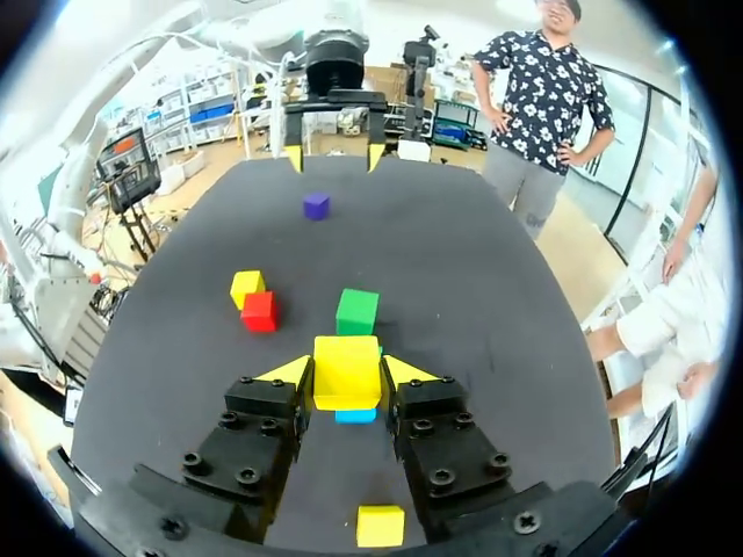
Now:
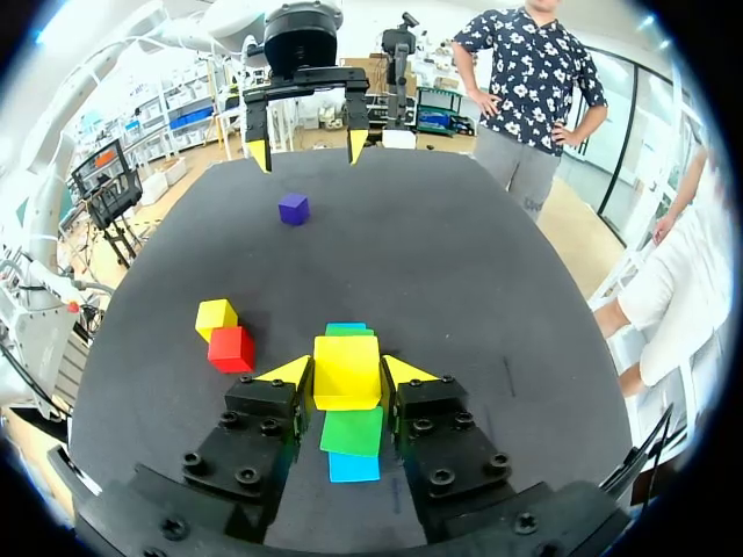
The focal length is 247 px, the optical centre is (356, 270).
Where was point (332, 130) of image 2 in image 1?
[349, 136]
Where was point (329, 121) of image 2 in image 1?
[347, 127]
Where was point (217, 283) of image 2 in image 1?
[247, 262]
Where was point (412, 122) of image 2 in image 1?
[428, 134]
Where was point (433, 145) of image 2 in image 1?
[447, 158]
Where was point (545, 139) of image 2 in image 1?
[550, 158]
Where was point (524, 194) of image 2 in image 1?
[527, 210]
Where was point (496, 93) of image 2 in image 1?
[507, 111]
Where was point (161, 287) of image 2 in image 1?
[192, 262]
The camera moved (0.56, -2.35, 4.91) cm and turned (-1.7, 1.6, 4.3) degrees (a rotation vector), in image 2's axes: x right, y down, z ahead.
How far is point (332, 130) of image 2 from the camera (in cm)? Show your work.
Same point in image 1: (349, 136)
Lens distortion: too large to triangulate
Estimated depth ≈ 318.0 cm
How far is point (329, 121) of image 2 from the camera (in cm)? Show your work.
Same point in image 1: (347, 127)
Lens distortion: too large to triangulate
Estimated depth ≈ 313.1 cm
